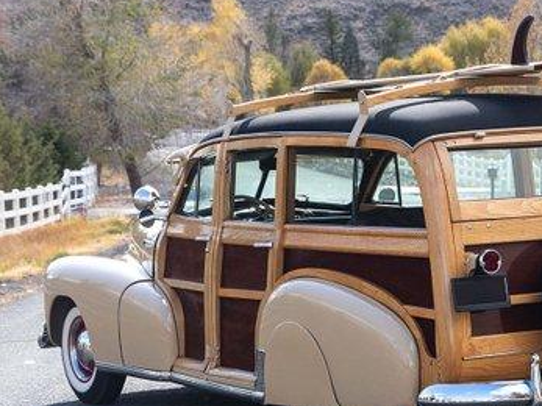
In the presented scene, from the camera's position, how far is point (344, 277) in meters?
7.99

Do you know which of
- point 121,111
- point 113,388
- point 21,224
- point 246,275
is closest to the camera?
point 246,275

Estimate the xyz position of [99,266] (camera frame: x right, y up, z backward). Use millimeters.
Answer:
(-1144, -424, -10292)

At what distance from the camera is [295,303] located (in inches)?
317

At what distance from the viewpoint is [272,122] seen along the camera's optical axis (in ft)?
29.2

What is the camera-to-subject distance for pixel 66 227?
120 feet

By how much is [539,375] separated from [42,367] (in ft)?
20.6

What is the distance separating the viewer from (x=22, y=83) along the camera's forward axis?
65267 millimetres

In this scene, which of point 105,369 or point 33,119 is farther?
point 33,119

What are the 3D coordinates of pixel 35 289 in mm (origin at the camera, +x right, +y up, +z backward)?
(-3317, -1227, -21798)

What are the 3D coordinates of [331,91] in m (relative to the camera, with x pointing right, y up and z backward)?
(0.36, 0.65, -8.94)

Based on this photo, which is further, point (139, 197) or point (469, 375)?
point (139, 197)

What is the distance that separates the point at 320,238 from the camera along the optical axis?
8.25 metres

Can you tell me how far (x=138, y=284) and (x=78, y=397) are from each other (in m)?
1.32

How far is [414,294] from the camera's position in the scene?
7585 mm

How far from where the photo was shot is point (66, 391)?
11246mm

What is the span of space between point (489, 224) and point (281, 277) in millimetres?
1394

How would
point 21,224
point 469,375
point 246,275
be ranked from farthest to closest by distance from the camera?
point 21,224
point 246,275
point 469,375

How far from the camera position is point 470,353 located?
7.33 meters

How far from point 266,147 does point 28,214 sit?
1151 inches

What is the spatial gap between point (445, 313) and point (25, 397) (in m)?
4.55

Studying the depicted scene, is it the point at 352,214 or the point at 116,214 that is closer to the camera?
the point at 352,214

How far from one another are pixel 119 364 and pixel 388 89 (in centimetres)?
269
